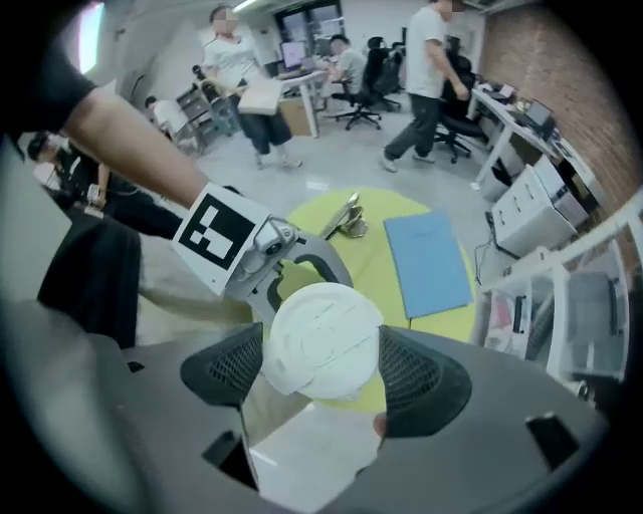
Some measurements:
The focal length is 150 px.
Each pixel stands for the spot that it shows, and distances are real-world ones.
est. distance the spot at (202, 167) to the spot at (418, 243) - 3434 millimetres.
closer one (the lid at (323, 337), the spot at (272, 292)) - The lid at (323, 337).
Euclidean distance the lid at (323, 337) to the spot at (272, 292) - 106 millimetres.
